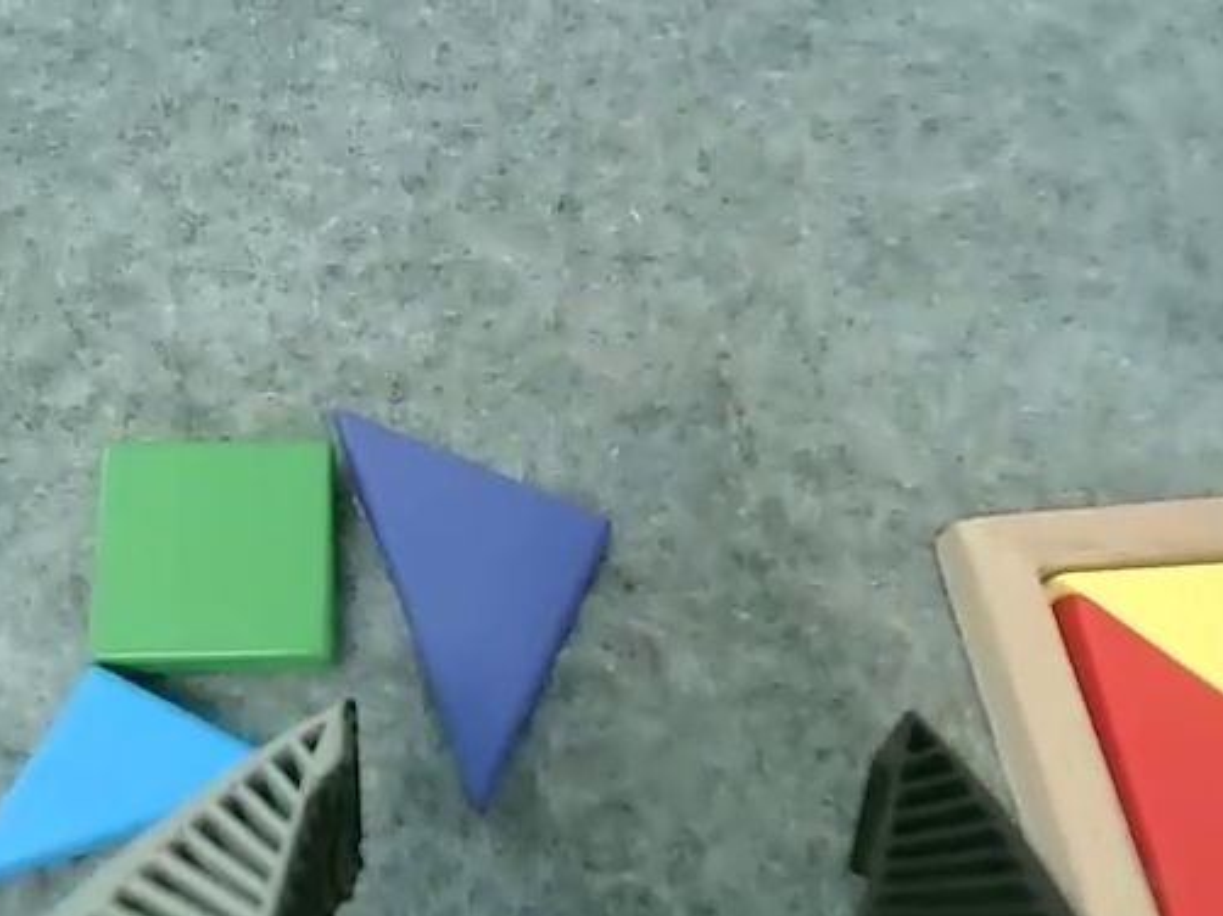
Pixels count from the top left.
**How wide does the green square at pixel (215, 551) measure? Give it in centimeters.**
3.6 cm

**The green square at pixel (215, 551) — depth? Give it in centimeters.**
16.1 cm

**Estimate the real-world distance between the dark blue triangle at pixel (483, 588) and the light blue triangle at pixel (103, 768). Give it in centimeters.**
5.9 cm

